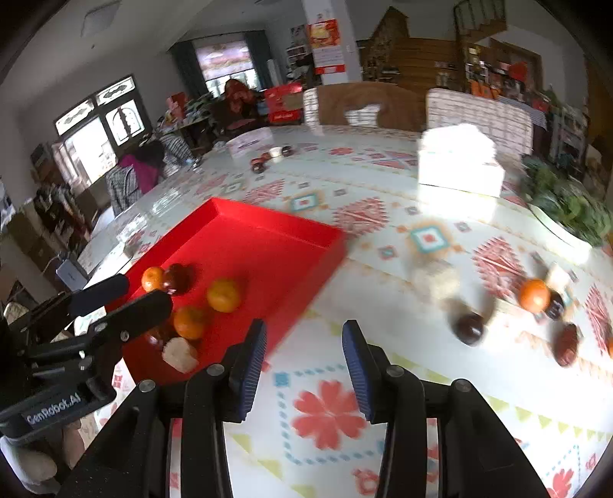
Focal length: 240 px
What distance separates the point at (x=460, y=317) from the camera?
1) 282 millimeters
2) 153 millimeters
2)
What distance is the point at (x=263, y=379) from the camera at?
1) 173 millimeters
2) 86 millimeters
1)
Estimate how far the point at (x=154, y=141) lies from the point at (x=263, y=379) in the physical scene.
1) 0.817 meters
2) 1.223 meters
2)
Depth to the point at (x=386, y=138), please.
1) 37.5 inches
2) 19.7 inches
2)
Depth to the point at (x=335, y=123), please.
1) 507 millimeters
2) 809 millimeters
2)
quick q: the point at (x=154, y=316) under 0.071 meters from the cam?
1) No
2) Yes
1)
